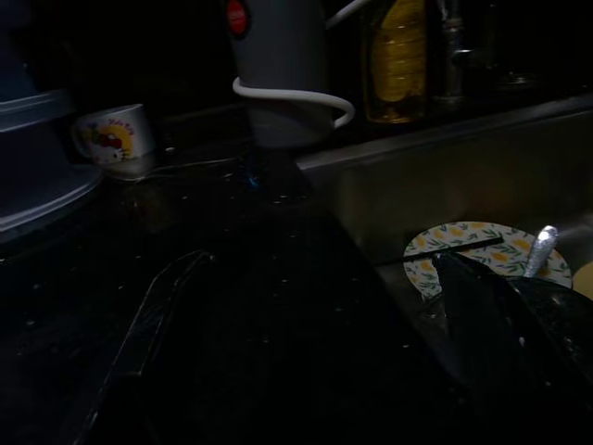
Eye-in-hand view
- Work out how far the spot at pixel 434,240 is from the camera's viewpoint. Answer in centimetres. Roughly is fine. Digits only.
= 52
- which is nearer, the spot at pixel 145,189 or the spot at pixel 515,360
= spot at pixel 515,360
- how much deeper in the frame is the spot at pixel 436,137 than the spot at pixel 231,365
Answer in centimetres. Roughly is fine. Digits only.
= 33
